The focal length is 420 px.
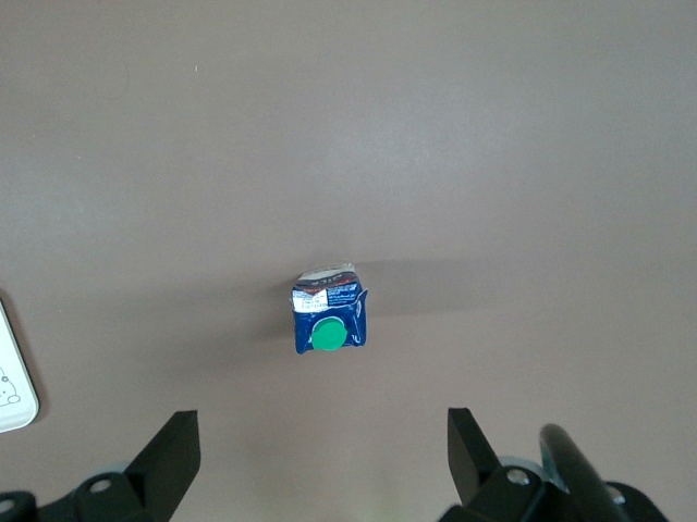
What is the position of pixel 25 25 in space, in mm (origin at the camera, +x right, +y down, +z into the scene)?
(-427, -311, 549)

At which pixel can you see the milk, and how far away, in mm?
(328, 318), 407 mm

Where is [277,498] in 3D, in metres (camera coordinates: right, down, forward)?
(-0.116, 0.371, 0.658)

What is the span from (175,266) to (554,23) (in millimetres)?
617

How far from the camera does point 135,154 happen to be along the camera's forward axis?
57.7 centimetres

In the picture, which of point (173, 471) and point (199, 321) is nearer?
point (173, 471)

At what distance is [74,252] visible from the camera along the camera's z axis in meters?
0.60

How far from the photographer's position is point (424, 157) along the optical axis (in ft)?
1.91

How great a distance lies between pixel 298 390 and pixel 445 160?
0.40m

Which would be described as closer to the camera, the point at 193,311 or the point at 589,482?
the point at 589,482

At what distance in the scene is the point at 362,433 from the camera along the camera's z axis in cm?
64.1

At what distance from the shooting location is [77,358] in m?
0.62

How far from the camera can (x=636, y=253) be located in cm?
60.3

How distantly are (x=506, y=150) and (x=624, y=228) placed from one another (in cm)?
20.6

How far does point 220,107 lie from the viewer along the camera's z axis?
1.865 ft

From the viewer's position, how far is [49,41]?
553 mm

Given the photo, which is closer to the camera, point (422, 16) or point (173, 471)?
point (173, 471)

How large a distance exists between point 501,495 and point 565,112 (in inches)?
23.55
